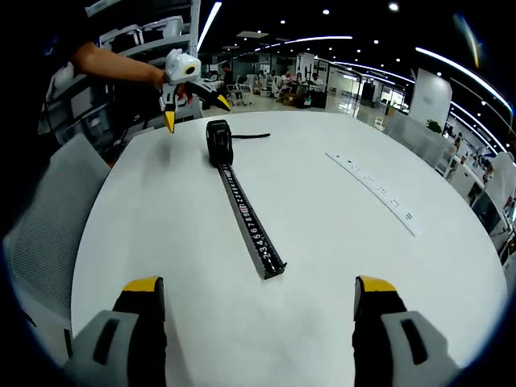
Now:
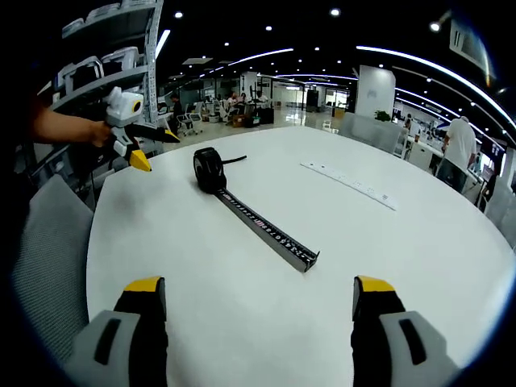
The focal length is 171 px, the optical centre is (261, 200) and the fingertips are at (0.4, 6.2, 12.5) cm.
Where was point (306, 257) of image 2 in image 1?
[272, 264]
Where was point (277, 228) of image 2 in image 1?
[258, 220]
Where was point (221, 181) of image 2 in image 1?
[228, 156]
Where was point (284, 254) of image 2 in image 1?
[252, 252]
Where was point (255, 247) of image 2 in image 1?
[231, 233]
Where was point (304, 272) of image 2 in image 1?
[264, 280]
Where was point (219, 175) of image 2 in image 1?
[228, 149]
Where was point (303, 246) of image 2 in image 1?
[274, 249]
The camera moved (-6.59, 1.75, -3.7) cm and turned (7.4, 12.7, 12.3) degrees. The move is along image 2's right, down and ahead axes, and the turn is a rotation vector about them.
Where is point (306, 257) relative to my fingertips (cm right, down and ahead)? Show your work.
Same point in image 1: (272, 264)
Lens distortion: small
Without the rotation = (272, 264) rotated by (-7.4, -12.7, -12.3) degrees = (250, 291)
Disparity in x = 250 - 306 = -56 px
Pixels from centre = 250 - 261 = -11 px
Depth = (focal length * move right - pixels from centre * move ahead) / disparity = (171 * (-6.59) - (-11) * (-3.7)) / (-56) = (-1126.89 - 40.7) / (-56) = -1167.59 / (-56) = 20.8 cm
Right of the camera ~ 5.9 cm
Down from the camera ~ 7.5 cm
From the fingertips = (right, down, depth) - fingertips = (5.9, 7.5, 20.8) - (0.4, 6.2, 12.5) = (5.5, 1.3, 8.3) cm
Between the fingers? no
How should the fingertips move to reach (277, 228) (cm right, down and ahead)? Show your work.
Same point in image 1: (258, 220)
Lens distortion: small
Without the rotation = (258, 220) rotated by (-7.4, -12.7, -12.3) degrees = (226, 248)
Disparity in x = 226 - 277 = -51 px
Pixels from centre = 226 - 261 = -35 px
Depth = (focal length * move right - pixels from centre * move ahead) / disparity = (171 * (-6.59) - (-35) * (-3.7)) / (-51) = (-1126.89 - 129.5) / (-51) = -1256.39 / (-51) = 24.6 cm
Right of the camera ~ 2.4 cm
Down from the camera ~ 4.2 cm
From the fingertips = (right, down, depth) - fingertips = (2.4, 4.2, 24.6) - (0.4, 6.2, 12.5) = (2.0, -2.0, 12.1) cm
Between the fingers? no
